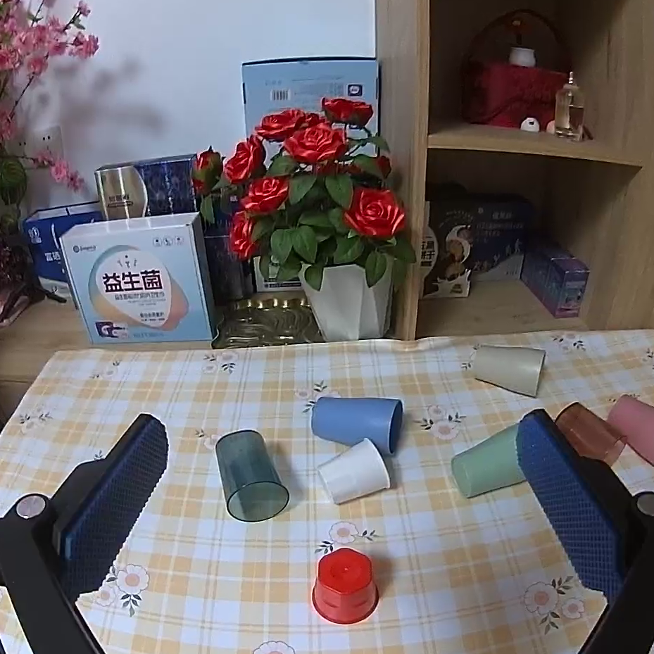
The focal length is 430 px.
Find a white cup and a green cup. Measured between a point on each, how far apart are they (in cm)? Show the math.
White cup: at (360, 472), depth ≈ 44.0 cm
Green cup: at (488, 466), depth ≈ 43.7 cm
Gap across the image ≈ 14.5 cm
Depth gap = 44.0 - 43.7 = 0.3 cm
Straight-line distance = sqrt(gap across the image^2 + depth gap^2) = sqrt(14.5^2 + 0.3^2) = 14.5 cm
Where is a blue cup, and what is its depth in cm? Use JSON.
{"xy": [348, 421], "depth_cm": 50.9}
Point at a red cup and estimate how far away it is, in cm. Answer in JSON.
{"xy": [343, 596], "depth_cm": 29.9}
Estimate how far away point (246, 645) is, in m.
0.296
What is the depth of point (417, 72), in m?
0.524
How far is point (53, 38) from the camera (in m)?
0.617
